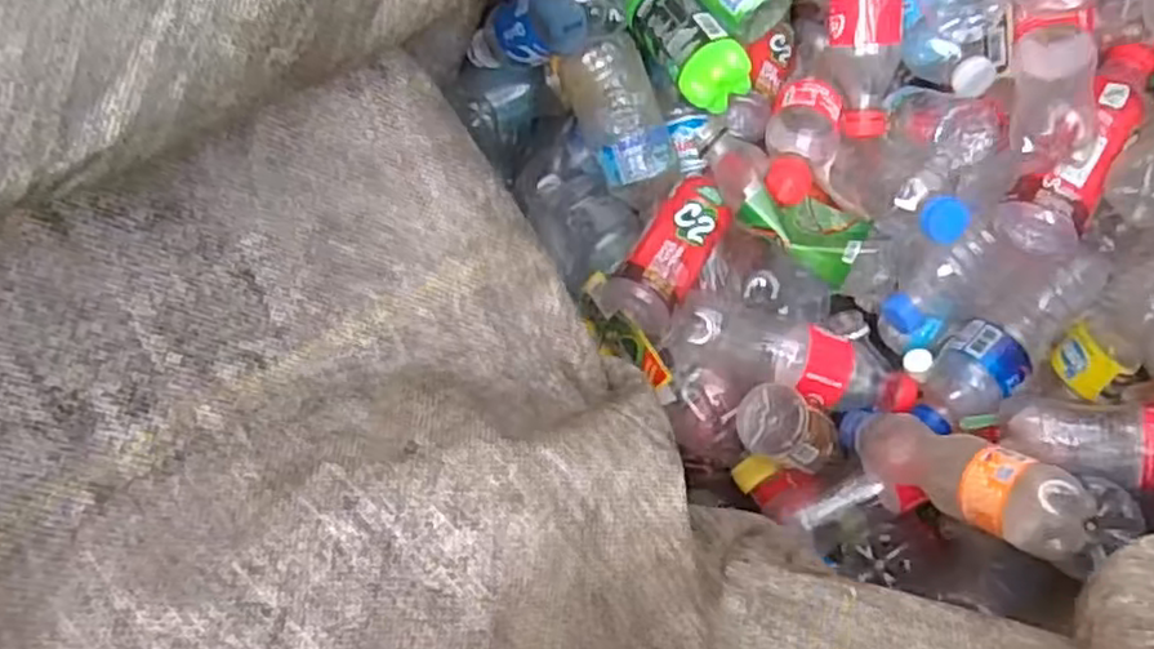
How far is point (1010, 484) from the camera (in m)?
0.555
